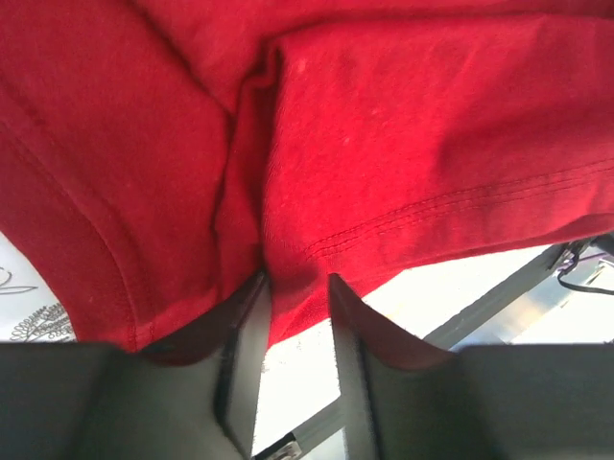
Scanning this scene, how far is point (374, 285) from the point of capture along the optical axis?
19.1 cm

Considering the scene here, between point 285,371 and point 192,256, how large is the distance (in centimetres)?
15.0

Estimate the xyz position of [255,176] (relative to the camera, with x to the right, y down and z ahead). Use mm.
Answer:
(-13, -17, 116)

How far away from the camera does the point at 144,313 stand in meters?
0.134

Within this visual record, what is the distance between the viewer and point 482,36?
4.88 inches

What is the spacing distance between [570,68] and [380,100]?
3.31 inches

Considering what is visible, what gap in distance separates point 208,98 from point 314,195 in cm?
4.8

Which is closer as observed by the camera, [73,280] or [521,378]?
[521,378]

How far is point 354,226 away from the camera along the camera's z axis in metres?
0.153

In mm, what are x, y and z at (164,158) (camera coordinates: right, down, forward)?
(-37, -20, 103)

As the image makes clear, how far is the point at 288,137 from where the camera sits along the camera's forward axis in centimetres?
10.5

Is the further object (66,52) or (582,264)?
(582,264)

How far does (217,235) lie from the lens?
13.0 centimetres

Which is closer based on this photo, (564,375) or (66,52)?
(564,375)

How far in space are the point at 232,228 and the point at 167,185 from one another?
2.7 centimetres

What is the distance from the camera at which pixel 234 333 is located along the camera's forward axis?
8.4 cm

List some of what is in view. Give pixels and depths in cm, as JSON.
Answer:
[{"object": "red cloth", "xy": [384, 144], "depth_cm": 13.6}]

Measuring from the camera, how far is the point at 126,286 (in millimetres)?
122
